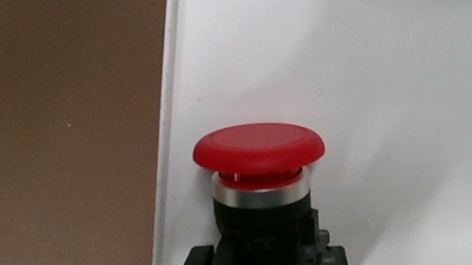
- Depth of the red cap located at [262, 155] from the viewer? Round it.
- 13 cm
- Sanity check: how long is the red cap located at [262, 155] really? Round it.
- 4 cm
